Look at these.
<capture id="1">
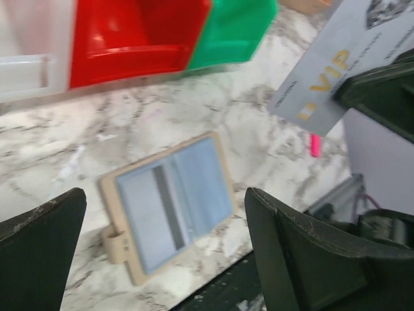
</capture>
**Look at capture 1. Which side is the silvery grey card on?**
Right

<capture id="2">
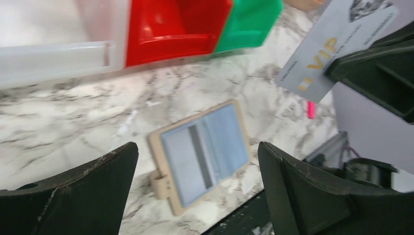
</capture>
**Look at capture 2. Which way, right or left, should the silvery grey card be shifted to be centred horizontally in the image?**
Left

